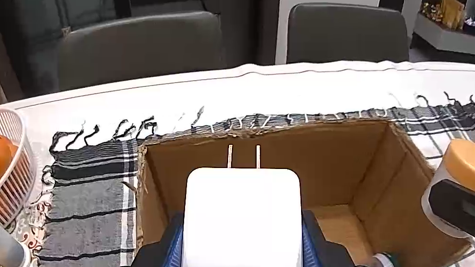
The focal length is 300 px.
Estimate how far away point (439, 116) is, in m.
0.512
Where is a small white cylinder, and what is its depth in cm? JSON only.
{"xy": [4, 245], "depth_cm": 24.7}
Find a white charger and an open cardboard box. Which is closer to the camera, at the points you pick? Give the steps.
White charger: pixel (243, 236), depth ≈ 10.2 cm
Open cardboard box: pixel (366, 168), depth ≈ 30.5 cm
Comparison: 10.2 < 30.5
Closer to the camera: white charger
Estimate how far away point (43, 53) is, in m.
1.324
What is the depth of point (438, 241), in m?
0.201
